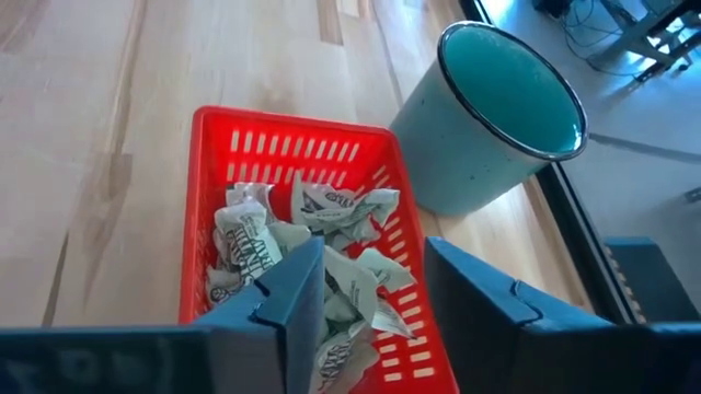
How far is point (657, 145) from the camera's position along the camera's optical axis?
8.064 feet

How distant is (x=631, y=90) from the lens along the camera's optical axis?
2.771 m

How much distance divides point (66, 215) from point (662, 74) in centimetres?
430.8

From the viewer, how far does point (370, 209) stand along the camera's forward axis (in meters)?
0.187

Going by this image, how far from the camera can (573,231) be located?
307mm

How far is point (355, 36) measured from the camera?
34.6 cm

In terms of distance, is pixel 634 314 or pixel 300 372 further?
pixel 634 314

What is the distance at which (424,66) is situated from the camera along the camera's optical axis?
0.363 meters

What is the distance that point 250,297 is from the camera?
0.225 ft

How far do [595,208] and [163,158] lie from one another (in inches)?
84.07

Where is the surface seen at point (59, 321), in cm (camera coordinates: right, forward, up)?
(-13.0, 15.9, -5.7)

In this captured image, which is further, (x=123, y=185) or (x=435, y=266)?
(x=123, y=185)

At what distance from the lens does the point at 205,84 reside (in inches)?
9.95

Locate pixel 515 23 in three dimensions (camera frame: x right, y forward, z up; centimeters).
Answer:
(123.3, 261.5, 127.0)

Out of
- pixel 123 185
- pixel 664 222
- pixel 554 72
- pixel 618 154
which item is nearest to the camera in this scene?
pixel 123 185

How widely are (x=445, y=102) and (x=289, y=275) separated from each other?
15.9cm

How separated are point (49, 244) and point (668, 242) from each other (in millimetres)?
2591
